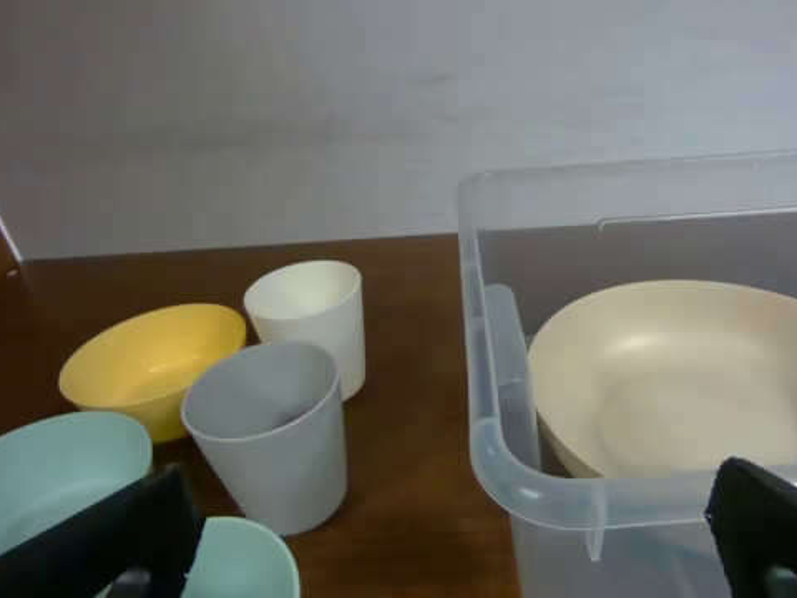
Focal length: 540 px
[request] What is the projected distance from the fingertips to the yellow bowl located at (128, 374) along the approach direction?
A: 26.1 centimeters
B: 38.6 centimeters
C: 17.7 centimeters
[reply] A
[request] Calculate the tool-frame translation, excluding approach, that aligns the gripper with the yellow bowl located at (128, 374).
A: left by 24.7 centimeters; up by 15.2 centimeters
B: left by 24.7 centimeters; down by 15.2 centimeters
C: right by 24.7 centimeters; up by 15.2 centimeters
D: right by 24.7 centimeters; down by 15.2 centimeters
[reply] B
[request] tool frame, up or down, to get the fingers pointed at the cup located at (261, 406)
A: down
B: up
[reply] A
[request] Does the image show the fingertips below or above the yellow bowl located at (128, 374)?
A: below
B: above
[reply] A
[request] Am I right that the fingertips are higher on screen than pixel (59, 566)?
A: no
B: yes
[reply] B
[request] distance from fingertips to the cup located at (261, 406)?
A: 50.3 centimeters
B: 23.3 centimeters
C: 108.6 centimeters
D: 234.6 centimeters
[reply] B
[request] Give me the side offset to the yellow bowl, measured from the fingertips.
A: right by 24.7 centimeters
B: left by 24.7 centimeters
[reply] B
